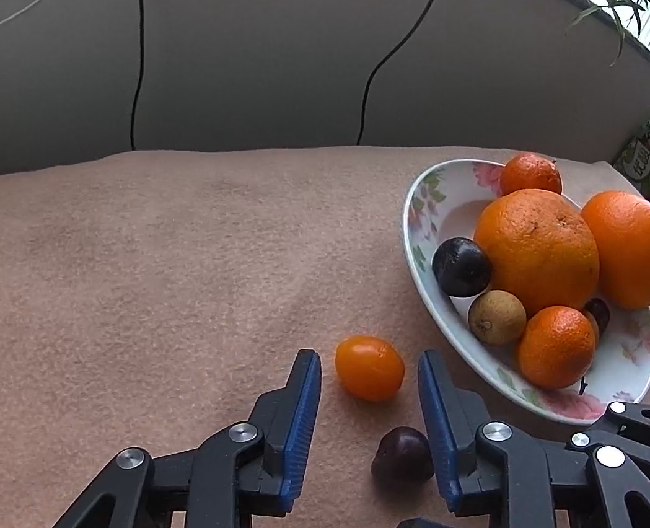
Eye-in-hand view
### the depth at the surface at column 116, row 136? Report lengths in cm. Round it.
32 cm from the camera.

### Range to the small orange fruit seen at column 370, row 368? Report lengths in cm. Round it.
Somewhere near 14 cm.

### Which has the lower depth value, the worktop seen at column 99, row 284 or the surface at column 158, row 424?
The surface at column 158, row 424 is nearer the lens.

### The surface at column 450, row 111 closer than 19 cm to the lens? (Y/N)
N.

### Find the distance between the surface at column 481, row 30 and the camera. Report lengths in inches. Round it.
The camera is 14 in from the surface at column 481, row 30.

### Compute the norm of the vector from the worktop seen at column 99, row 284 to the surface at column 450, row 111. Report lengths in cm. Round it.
Around 44 cm, point to point.

